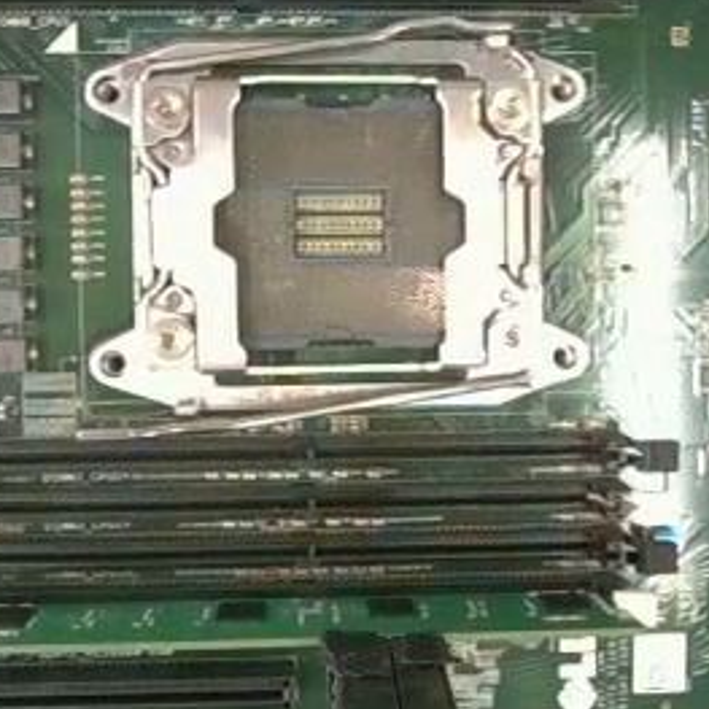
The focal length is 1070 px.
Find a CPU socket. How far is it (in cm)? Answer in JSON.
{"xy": [338, 192], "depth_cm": 21.9}
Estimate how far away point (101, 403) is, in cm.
22.1
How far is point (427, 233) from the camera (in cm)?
22.0
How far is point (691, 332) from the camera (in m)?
0.227
